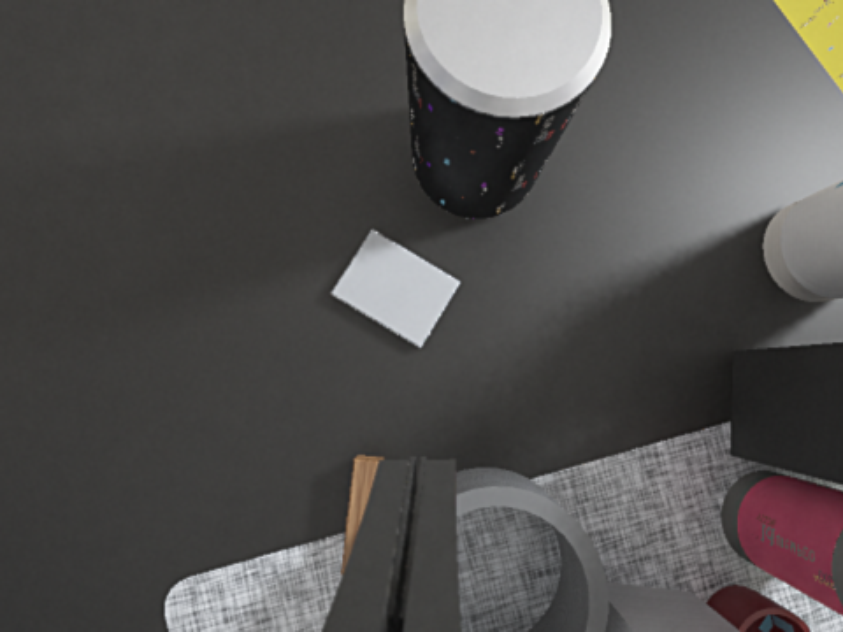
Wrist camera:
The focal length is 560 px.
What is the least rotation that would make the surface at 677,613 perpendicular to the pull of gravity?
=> about 90°
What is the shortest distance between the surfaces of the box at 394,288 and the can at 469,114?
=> about 3 cm
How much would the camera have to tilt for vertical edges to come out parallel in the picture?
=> about 84°
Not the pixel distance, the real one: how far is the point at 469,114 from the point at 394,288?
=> about 12 cm
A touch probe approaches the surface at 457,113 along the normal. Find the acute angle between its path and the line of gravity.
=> about 90°
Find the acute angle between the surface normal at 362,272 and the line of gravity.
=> about 0°
